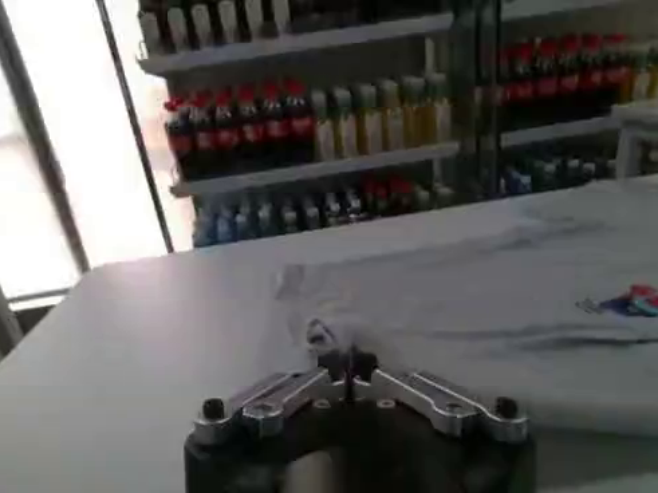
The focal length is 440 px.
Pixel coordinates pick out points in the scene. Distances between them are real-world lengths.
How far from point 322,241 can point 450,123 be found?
3.032ft

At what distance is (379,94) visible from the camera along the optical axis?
133.5cm

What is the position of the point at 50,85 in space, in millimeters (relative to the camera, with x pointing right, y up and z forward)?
(-1145, 663, 1783)

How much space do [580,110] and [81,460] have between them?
5.134ft

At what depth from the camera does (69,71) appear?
69.70 inches

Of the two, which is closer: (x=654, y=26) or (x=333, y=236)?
(x=333, y=236)

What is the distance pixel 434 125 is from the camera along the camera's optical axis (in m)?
1.348

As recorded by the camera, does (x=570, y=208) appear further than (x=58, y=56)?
No

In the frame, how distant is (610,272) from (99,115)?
1.969 m

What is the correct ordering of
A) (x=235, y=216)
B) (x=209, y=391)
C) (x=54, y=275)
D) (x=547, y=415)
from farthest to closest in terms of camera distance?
(x=54, y=275) → (x=235, y=216) → (x=209, y=391) → (x=547, y=415)

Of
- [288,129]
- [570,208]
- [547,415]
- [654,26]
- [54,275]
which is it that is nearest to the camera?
[547,415]

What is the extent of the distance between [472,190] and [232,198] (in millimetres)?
803

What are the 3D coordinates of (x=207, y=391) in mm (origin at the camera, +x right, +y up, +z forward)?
(-95, -113, 339)

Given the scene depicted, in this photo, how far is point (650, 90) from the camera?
54.33 inches

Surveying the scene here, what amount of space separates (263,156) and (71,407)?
1.079 m

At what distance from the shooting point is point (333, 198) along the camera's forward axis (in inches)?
58.80

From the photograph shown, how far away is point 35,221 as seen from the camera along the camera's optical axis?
199.1 centimetres

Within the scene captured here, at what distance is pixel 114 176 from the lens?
193.7 centimetres

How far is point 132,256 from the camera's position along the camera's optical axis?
2.076 m

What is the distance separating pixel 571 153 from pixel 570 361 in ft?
4.792

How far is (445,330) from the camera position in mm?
369

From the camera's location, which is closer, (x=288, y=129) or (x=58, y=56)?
(x=288, y=129)

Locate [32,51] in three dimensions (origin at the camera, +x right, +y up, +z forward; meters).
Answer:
(-1.183, 0.778, 1.733)
